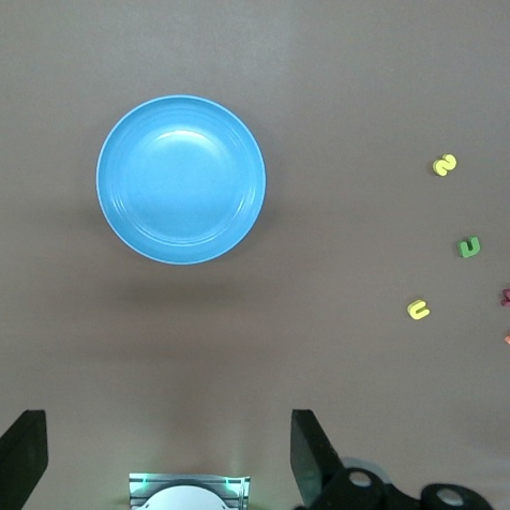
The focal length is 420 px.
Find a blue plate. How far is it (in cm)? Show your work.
Position in the image: (182, 165)
Opposite edges: (96, 180), (265, 180)
Apparent size = 265 − 96 = 169 px
Actual size ≈ 19.7 cm
Depth = focal length × actual size / apparent size = 420 × 19.7 / 169 = 49.0 cm
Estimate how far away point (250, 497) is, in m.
0.681
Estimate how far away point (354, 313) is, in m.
0.571
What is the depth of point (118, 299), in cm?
55.8
